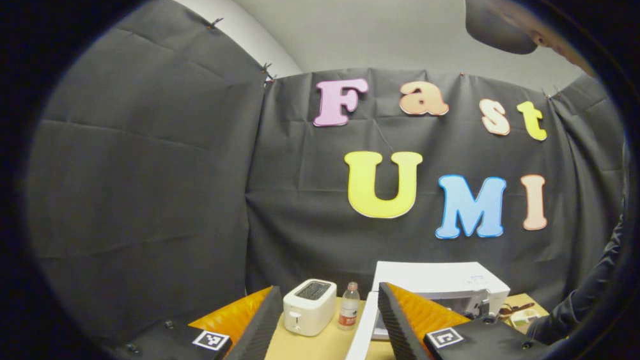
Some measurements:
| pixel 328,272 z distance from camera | 851 millimeters |
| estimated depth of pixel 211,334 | 64 millimeters |
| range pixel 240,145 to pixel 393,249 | 918 millimeters |
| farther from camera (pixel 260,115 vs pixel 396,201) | Pixel 260,115 |
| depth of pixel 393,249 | 820 millimeters |
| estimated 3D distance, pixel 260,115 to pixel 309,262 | 944 millimeters |
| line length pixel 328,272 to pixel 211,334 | 886 millimeters |
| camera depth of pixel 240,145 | 956 millimeters |
